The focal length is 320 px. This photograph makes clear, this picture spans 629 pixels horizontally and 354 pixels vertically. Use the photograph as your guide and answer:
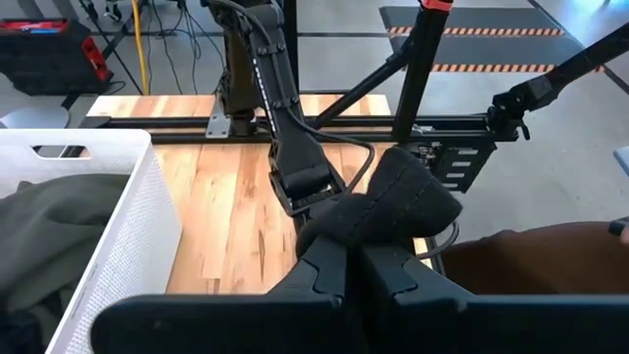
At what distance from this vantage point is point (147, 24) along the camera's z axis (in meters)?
2.489

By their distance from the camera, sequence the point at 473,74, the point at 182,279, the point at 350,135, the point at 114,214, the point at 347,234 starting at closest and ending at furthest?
the point at 347,234, the point at 114,214, the point at 182,279, the point at 350,135, the point at 473,74

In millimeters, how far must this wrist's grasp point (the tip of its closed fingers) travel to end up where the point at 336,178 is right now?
293

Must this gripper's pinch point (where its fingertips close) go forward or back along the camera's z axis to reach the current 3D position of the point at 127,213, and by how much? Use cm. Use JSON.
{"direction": "forward", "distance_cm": 27.3}

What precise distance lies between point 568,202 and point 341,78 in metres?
1.400

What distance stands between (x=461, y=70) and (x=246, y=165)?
1894 mm

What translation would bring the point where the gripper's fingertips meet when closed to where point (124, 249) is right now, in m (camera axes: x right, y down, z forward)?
(-0.243, 0.065, 0.272)

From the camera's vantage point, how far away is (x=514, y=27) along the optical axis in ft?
8.305

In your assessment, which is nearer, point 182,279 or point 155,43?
point 182,279

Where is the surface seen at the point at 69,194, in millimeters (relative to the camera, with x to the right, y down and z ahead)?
(-324, 19, 412)

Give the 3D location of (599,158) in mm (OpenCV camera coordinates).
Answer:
(1496, -112, 1668)

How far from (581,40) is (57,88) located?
3.641m

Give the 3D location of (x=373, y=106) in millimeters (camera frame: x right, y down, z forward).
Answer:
(147, -189, 820)

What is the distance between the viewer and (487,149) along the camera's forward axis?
76.7 cm

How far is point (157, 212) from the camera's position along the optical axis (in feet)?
1.548

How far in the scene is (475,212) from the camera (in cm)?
142.6

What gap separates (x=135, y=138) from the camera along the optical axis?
43.4 centimetres

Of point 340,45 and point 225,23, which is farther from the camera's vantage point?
point 340,45

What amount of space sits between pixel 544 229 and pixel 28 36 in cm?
245.5

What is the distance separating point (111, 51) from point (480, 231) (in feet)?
8.390

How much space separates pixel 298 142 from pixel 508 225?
1.345m

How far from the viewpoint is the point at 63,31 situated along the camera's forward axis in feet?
5.503

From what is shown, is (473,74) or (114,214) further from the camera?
(473,74)

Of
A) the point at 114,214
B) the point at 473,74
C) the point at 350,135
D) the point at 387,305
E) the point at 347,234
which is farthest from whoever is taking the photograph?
the point at 473,74

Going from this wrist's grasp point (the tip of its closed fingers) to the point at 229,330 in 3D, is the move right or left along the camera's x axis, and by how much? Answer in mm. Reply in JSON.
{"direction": "left", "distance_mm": 20}

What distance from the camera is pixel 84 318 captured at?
31.1 cm

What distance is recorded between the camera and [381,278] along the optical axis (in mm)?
68
